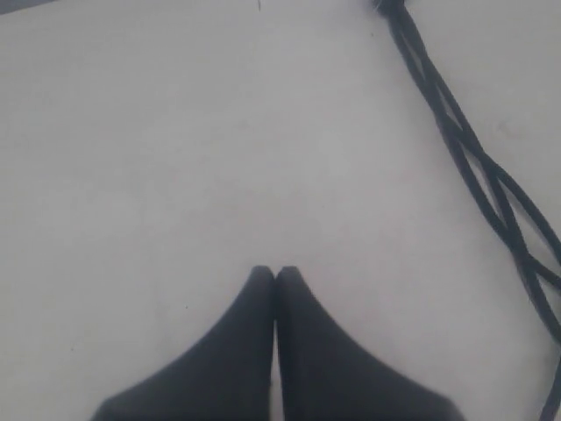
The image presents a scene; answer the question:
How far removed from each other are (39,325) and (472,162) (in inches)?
12.85

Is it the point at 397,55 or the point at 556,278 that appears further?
the point at 397,55

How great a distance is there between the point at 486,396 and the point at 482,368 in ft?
0.049

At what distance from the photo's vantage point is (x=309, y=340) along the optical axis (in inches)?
3.06

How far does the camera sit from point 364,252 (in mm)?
304

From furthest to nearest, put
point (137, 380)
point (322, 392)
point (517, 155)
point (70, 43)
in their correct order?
point (70, 43) > point (517, 155) > point (137, 380) > point (322, 392)

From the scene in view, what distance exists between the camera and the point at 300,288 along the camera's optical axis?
0.100 meters

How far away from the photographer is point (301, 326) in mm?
83

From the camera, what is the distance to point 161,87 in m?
0.380

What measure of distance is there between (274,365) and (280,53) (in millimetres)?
337

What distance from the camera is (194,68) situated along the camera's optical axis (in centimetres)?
38.8

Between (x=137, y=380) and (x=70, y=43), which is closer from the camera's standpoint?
(x=137, y=380)

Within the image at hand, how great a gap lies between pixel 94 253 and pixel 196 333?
0.097 meters

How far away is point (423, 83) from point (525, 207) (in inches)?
4.92

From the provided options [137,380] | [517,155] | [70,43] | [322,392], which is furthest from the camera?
[70,43]

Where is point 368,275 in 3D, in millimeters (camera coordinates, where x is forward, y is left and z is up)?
(296, -62, -58)

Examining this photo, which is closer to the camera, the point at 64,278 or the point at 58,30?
the point at 64,278

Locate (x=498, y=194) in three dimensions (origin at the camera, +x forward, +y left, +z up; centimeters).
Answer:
(30.9, -15.6, -0.2)

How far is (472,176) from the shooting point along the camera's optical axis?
318mm

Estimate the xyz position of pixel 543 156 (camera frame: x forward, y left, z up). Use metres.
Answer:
(0.327, -0.199, 0.026)

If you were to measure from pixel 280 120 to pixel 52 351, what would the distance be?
0.763 ft

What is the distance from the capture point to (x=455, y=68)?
37.0cm

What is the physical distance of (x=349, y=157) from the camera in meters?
0.339
